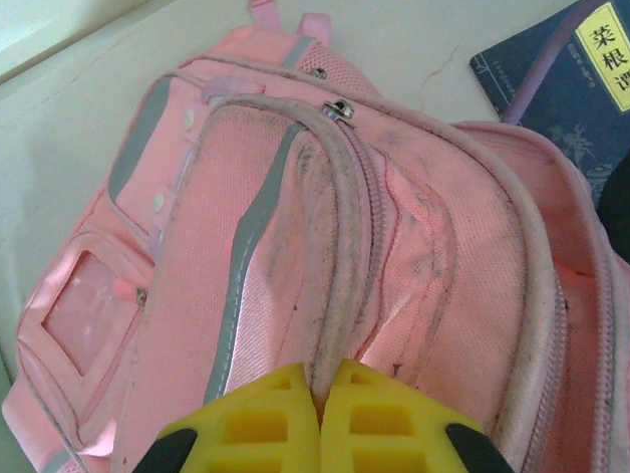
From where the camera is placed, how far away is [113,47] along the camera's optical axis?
429 mm

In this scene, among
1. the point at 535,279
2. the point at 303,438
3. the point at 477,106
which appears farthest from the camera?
the point at 477,106

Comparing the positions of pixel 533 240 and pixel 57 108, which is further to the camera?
pixel 57 108

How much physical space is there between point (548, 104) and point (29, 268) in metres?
0.509

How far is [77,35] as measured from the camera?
0.440 m

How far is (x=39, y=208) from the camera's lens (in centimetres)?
39.4

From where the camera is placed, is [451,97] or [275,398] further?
[451,97]

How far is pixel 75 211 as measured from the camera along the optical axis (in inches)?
15.28

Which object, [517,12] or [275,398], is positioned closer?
[275,398]

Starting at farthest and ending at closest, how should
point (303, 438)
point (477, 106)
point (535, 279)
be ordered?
point (477, 106), point (535, 279), point (303, 438)

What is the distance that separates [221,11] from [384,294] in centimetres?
42.9

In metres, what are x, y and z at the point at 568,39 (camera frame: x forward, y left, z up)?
(0.348, -0.226, 0.175)

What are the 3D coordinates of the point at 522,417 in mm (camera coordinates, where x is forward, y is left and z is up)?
(82, -44, -38)

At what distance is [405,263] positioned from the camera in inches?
3.99

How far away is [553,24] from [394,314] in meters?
0.381

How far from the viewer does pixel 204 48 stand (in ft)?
1.361

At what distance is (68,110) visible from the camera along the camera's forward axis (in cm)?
41.7

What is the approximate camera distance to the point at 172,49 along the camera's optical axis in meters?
0.419

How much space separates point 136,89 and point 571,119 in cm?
42.1

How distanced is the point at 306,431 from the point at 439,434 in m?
0.021

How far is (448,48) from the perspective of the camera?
0.381 m

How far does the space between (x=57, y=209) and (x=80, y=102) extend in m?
0.118

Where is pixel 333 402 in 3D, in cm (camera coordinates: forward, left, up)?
(7.1, -0.3, -3.0)
